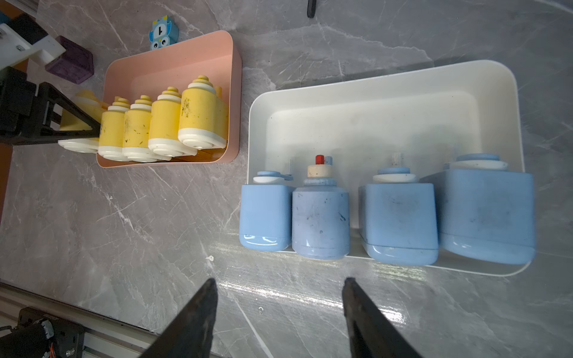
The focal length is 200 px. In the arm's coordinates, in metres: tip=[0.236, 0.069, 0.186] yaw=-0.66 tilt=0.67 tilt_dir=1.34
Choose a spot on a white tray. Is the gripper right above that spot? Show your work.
White tray: at (436, 113)
Spot straight below the gripper: (312, 251)
Gap right in the picture ≈ 0.133 m
Gap up in the picture ≈ 0.137 m
Picture right, in the arm's axes = (cos(yaw), sin(yaw)) = (cos(-0.66), sin(-0.66)) = (0.790, -0.613)
Picture up, in the arm's axes = (-sin(yaw), cos(yaw)) = (0.613, 0.790)
Move = gap right * picture right + gap up * picture up = 0.133 * (0.790, -0.613) + 0.137 * (0.613, 0.790) = (0.189, 0.027) m
Goal = tip + move = (0.236, 0.069) + (0.189, 0.027) = (0.425, 0.096) m
Length of the move = sqrt(0.189^2 + 0.027^2) = 0.191 m
Lined up (within 0.02 m)? 0.191 >= 0.02, so no
